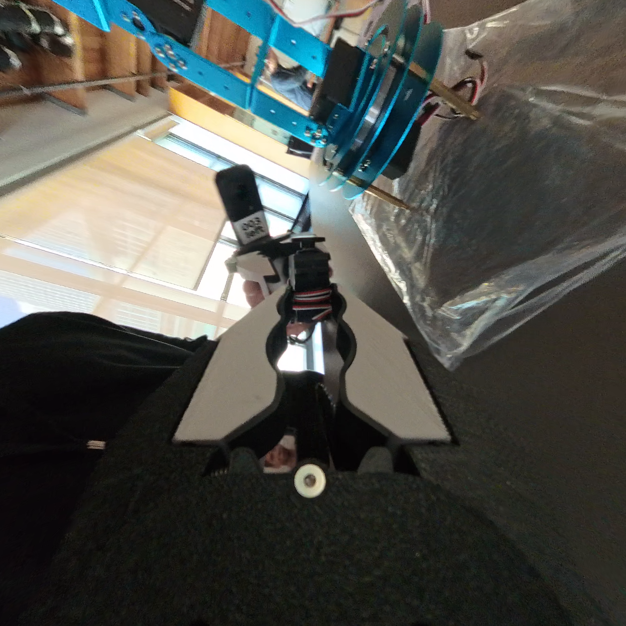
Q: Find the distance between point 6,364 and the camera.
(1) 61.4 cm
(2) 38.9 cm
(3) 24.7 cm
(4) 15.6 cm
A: 3
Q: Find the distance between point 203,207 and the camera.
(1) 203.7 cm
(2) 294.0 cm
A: 2
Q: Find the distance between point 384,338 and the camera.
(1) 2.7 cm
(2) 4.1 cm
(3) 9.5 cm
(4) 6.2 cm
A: 3
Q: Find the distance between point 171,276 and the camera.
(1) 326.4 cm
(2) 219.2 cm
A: 2
